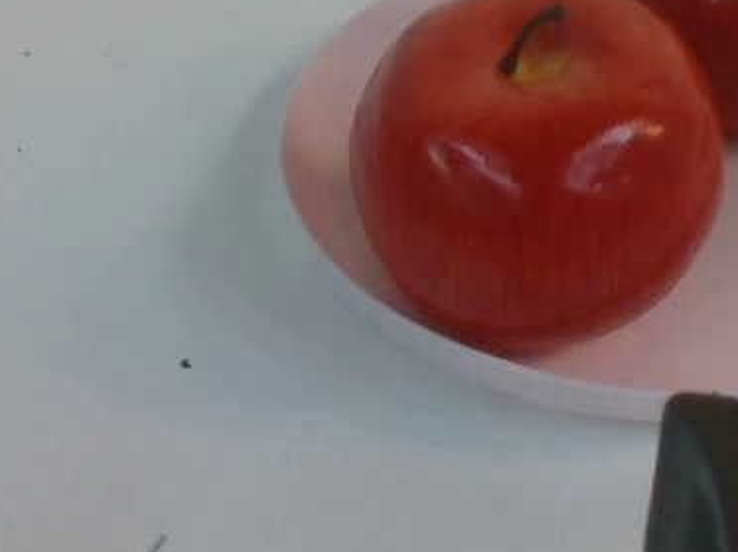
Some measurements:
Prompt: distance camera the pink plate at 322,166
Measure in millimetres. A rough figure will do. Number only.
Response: 327

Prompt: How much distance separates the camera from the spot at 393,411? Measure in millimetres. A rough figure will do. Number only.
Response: 278

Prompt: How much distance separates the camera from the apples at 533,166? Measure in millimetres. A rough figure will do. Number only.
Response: 227

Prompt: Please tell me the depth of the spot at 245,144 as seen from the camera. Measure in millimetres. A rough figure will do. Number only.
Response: 354

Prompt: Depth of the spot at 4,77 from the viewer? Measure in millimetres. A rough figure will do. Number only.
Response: 390

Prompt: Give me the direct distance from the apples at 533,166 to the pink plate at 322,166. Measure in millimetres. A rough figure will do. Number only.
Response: 110

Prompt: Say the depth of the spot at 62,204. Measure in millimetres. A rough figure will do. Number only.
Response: 341

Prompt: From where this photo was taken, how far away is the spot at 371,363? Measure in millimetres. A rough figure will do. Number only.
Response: 288

